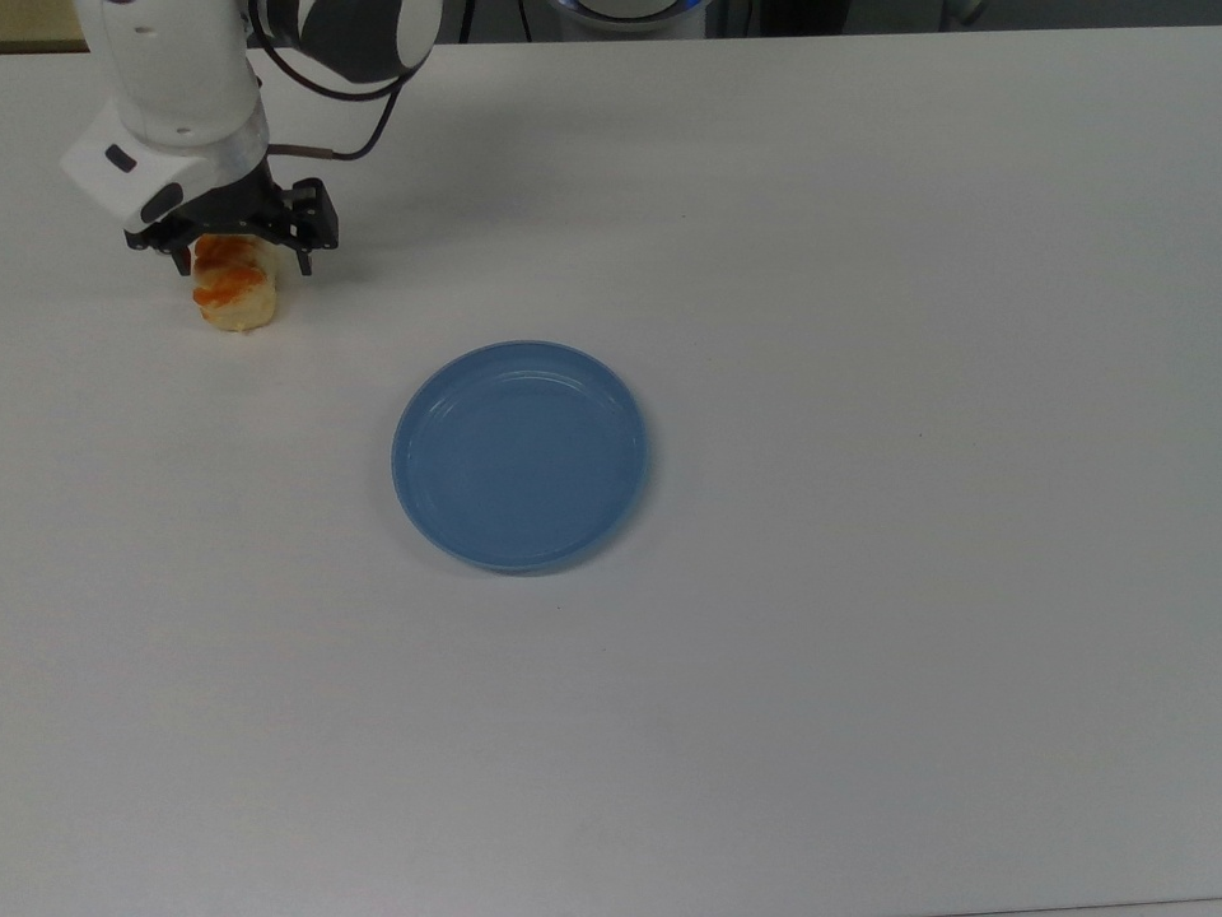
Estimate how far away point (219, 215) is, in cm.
80.1
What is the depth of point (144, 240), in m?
0.86
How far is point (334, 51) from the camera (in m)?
0.70
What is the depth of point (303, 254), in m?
0.91
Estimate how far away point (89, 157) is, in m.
0.72
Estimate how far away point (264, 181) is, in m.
0.81
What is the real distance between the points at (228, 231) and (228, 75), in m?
0.20
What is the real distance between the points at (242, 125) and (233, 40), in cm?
7.0
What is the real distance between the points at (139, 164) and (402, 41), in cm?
18.8
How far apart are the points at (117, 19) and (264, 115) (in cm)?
14.0
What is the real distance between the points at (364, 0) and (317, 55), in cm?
6.0
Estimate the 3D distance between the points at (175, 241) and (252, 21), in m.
0.23
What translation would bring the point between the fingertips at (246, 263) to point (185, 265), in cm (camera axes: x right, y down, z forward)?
-3.9, 0.6, -2.4
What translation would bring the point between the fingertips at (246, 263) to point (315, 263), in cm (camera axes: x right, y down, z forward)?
5.7, 0.0, -0.2
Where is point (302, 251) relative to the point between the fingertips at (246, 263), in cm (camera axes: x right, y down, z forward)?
5.7, -0.4, -3.0
